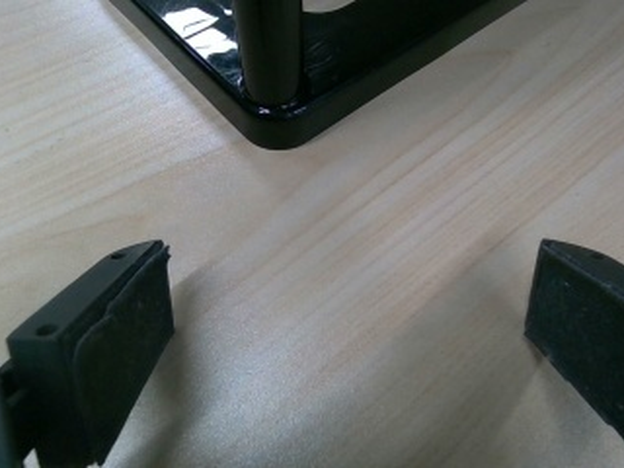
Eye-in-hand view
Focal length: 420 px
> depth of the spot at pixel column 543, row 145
12.6 centimeters.
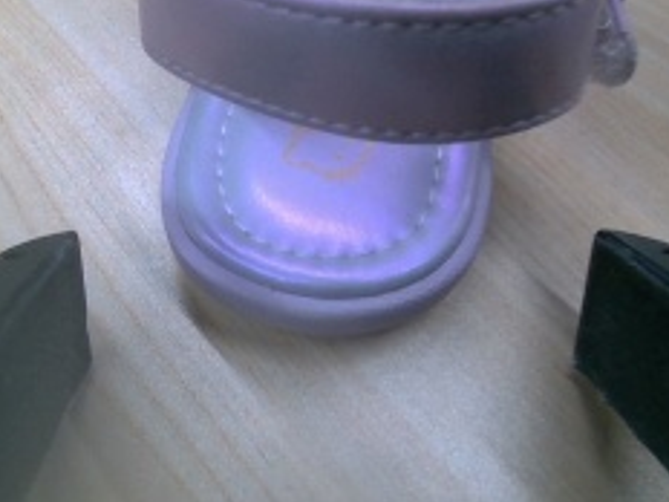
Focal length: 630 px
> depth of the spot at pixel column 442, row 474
9.7 centimeters.
